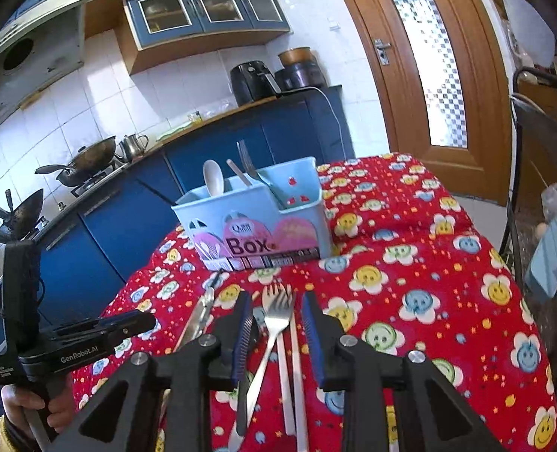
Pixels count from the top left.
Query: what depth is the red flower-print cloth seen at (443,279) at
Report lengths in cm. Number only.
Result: 17.7
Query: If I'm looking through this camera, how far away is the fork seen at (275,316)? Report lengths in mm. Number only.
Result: 205
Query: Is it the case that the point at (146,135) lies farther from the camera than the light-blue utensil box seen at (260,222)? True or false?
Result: True.
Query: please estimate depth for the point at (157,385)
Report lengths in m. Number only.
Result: 0.058
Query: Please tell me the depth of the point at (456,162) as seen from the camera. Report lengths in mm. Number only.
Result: 1078
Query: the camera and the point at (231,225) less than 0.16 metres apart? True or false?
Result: False.
